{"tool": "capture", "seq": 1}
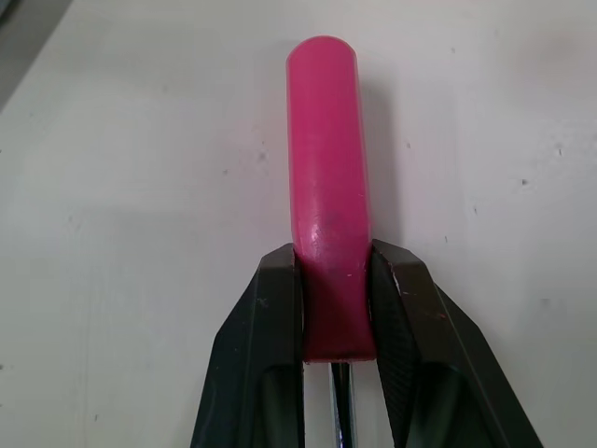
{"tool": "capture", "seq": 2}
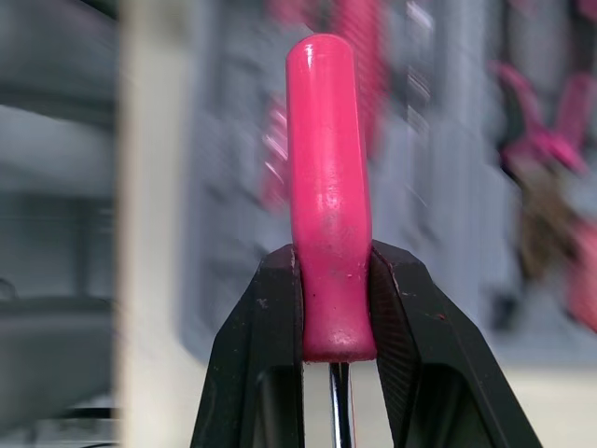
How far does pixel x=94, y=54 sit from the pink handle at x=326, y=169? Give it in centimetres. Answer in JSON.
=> {"value_cm": 29.1}
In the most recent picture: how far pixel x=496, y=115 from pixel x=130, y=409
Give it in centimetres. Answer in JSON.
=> {"value_cm": 21.1}
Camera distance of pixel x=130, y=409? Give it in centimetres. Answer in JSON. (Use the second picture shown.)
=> {"value_cm": 16.3}
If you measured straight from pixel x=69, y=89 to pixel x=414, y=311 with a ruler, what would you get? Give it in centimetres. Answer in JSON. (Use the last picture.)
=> {"value_cm": 31.6}
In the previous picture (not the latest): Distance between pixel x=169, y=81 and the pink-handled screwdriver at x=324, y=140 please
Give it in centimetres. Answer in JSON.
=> {"value_cm": 5.7}
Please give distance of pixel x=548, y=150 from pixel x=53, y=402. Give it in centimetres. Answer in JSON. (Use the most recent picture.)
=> {"value_cm": 34.7}
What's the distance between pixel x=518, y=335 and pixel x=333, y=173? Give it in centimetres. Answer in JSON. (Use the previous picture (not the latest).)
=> {"value_cm": 6.2}
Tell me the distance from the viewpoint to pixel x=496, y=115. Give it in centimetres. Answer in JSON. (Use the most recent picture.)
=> {"value_cm": 16.1}
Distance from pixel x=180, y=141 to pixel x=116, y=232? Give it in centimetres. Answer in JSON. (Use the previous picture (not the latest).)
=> {"value_cm": 3.2}
